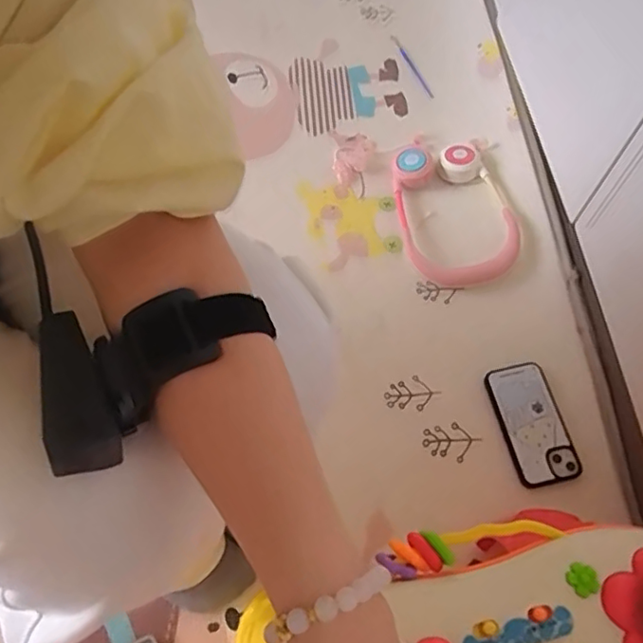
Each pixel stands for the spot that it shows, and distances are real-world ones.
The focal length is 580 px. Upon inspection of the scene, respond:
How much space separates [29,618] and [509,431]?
0.56 meters

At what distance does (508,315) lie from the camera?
0.78 meters

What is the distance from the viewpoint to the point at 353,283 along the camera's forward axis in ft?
2.71

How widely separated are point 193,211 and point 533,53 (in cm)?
84.4

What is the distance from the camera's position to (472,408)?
2.427ft

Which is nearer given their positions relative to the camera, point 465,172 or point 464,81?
point 465,172

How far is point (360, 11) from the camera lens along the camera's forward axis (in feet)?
3.70

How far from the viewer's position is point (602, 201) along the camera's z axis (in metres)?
0.76

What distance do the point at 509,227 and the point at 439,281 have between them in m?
0.14

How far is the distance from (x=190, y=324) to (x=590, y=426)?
0.61m

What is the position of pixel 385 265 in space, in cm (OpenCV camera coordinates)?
(9.3, -8.2, 84.9)

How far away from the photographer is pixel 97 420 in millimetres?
248

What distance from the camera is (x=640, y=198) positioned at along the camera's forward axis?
693 millimetres

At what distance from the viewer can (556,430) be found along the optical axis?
0.71 meters

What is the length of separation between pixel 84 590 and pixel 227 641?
0.40 m

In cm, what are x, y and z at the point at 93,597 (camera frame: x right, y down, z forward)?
(-11.0, 13.3, 28.2)

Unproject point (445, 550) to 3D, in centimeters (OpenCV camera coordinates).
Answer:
(8.4, 15.5, 39.6)

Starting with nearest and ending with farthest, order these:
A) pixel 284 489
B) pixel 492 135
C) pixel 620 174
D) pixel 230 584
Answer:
pixel 284 489, pixel 230 584, pixel 620 174, pixel 492 135

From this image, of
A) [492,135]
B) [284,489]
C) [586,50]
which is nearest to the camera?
[284,489]

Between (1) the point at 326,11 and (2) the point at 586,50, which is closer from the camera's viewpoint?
(2) the point at 586,50

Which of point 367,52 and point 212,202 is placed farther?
point 367,52

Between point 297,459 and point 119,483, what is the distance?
0.09m

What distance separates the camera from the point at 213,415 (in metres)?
0.24
